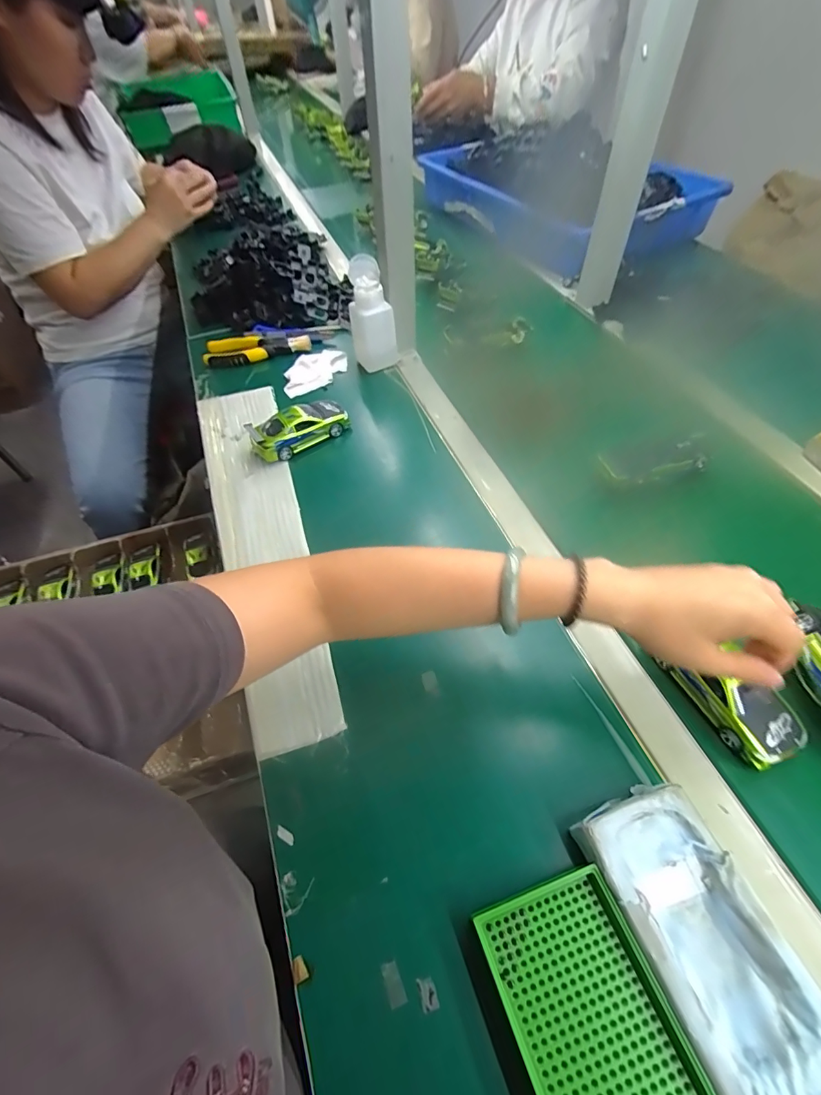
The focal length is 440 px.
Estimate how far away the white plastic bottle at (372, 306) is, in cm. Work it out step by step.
Endpoints: (362, 253), (379, 371)
Physical span ≈ 17.6 cm
Span in pixels = √((379 − 362)² + (371 − 253)²) = 119 px
Depth = focal length × physical span ÷ span in pixels = 440 × 17.6 ÷ 119 = 65.1 cm
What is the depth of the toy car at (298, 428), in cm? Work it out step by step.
Endpoints: (253, 450), (341, 408)
Physical span ≈ 12.9 cm
Span in pixels = √((341 − 253)² + (450 − 408)²) = 98 px
Depth = focal length × physical span ÷ span in pixels = 440 × 12.9 ÷ 98 = 57.9 cm
